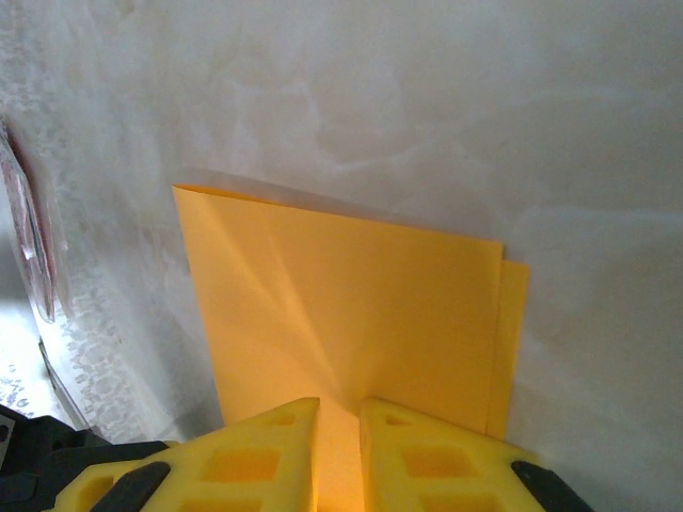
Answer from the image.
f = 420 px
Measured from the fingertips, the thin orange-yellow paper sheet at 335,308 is 25 mm away.
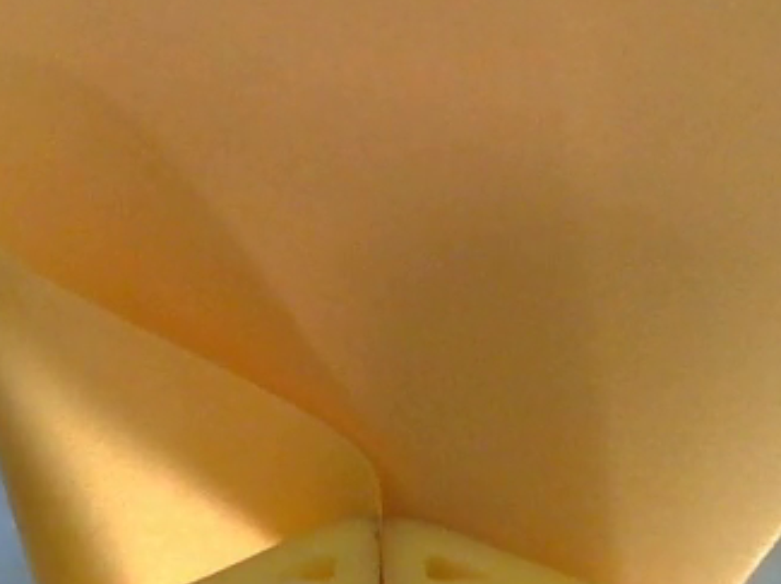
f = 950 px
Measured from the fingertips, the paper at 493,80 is 49 mm away.
